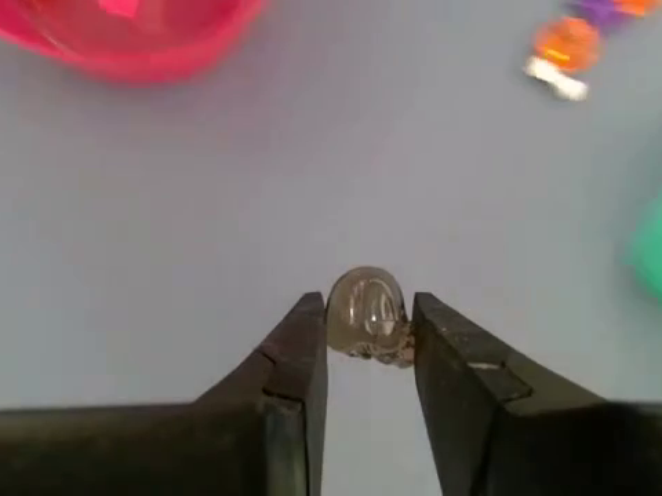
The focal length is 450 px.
Need the farther of point (480, 22) and point (443, 390) from the camera.
point (480, 22)
Kindly provide the distance between point (402, 101) and point (480, 22). Roughly is fine. Write numbers in words.
five centimetres
How far off is point (556, 91) from whoever took this picture? Roughly is fine. Write numbers in words.
twenty-one centimetres
which one closer to camera, point (435, 385) or point (429, 239)?
point (435, 385)
distance camera point (505, 189)
Roughly is fine. Write numbers in words.
twenty centimetres
Camera-to-point (402, 101) range? Roughly is fine. Write numbers in words.
twenty centimetres
How long would a straight line from point (429, 239) to point (556, 91) be? Roughly is fine. Write numbers in words.
ten centimetres
